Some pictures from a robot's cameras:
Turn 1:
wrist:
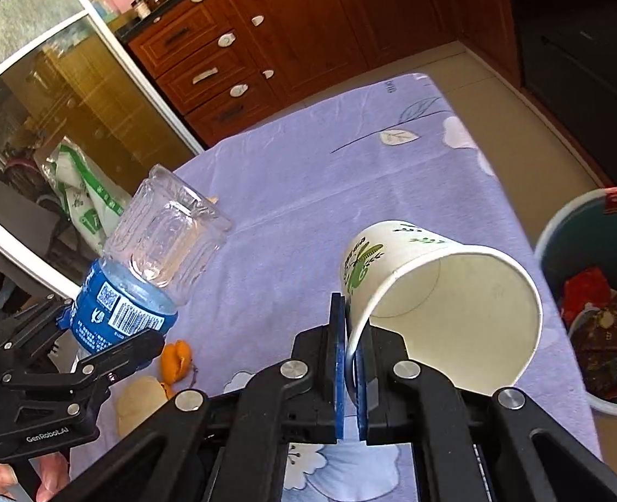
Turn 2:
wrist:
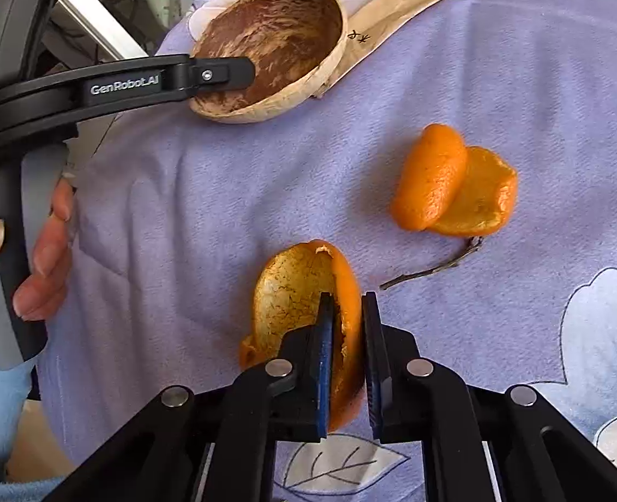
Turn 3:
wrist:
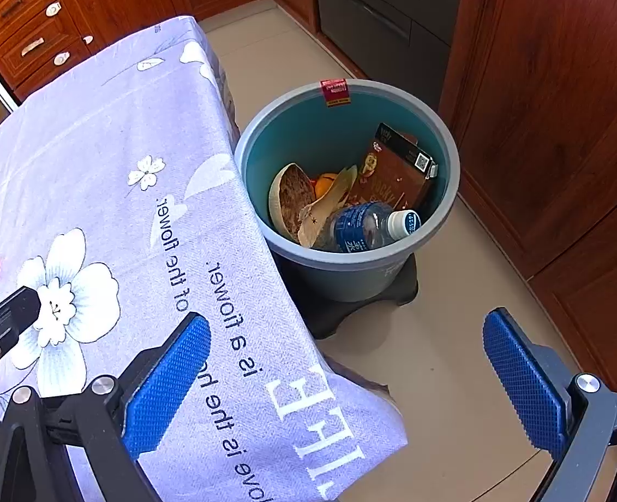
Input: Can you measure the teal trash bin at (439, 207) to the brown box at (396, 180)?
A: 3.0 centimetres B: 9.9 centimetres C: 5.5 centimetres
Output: B
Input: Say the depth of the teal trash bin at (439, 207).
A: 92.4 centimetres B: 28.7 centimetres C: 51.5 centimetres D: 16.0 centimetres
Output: B
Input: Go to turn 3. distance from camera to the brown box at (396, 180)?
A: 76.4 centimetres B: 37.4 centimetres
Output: B
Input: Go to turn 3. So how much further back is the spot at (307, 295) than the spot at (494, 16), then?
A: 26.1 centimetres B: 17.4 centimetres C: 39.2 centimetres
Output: A
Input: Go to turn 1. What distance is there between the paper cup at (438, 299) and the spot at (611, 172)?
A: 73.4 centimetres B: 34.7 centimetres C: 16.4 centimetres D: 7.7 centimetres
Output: A
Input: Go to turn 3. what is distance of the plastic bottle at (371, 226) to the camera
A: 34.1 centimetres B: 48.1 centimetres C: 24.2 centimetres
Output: A
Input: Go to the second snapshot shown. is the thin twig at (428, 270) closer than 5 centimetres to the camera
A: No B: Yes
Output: A
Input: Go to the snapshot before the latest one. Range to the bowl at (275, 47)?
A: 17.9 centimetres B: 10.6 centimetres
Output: A
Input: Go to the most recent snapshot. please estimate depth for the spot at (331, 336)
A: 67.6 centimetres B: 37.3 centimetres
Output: A
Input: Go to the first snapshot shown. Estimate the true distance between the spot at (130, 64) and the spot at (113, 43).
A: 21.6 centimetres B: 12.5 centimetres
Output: B
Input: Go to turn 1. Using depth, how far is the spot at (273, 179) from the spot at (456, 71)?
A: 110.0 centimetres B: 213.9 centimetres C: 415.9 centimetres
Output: A
